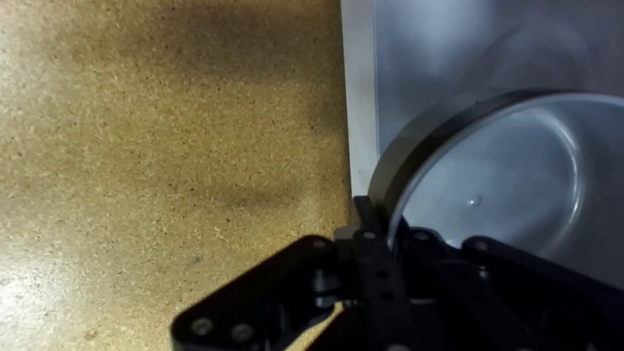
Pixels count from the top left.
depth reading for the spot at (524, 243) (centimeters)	19.2
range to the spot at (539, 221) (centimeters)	19.0
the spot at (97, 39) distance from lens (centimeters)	17.7
